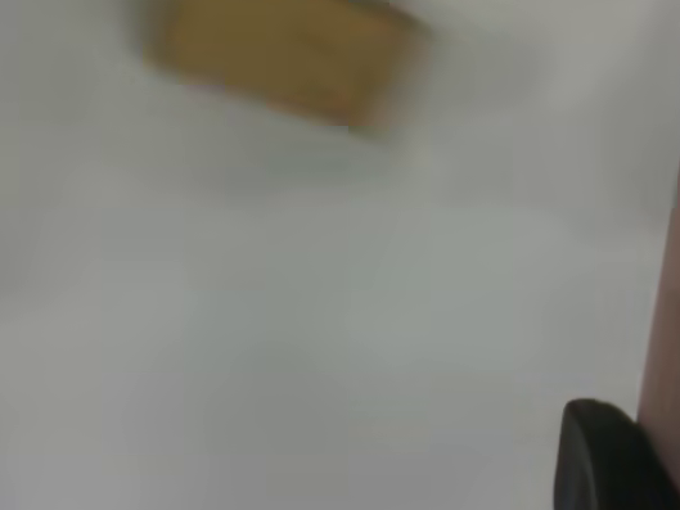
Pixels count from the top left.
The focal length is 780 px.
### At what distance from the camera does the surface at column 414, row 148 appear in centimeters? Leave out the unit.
25.3

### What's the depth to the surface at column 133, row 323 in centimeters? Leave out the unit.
25.8

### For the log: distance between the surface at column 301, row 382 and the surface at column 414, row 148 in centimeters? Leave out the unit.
9.4

